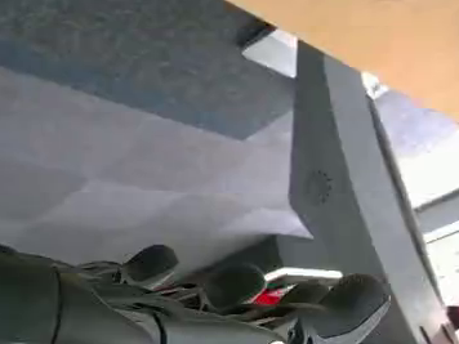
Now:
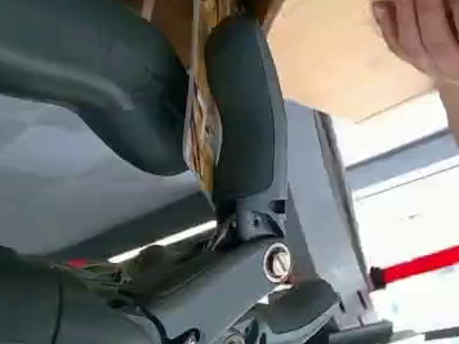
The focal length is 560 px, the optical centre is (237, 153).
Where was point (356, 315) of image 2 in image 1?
out of view
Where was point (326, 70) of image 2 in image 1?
[441, 56]
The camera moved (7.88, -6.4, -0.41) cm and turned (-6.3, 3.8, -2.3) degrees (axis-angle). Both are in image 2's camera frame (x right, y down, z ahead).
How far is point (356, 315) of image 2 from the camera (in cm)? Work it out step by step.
Same point in image 1: out of view, so can't triangulate
Estimated depth ~ 131.1 cm
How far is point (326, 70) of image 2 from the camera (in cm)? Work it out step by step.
Same point in image 1: (441, 56)
Lens distortion: small
Without the rotation = (441, 56) rotated by (6.3, -3.8, 2.3) degrees = (409, 2)
Shift in x = 409 - 326 = 83 px
Pixels from centre = 409 - 237 = 172 px
Depth = (focal length * move right - pixels from centre * move ahead) / shift = (560 * 7.88 - 172 * (-0.41)) / 83 = (4412.8 - (-70.52)) / 83 = 4483.32 / 83 = 54.0 cm
